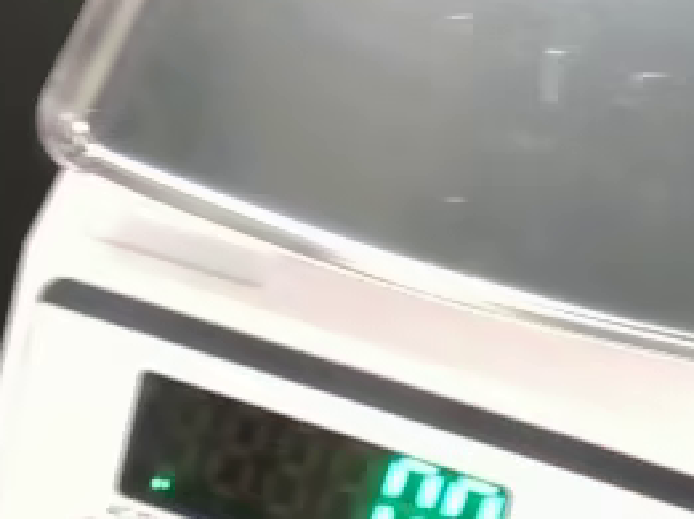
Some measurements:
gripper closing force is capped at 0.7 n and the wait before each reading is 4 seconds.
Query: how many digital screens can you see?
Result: just one
Query: What depth does the camera see the pan near x=554, y=83 at?
Result: Looking through the camera, the pan near x=554, y=83 is about 30.4 centimetres away.
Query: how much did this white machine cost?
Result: i can't tell its price from the photo.
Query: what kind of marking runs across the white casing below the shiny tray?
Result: a dark grey stripe
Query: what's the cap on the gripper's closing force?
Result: the closing force is capped at 0.7 n.
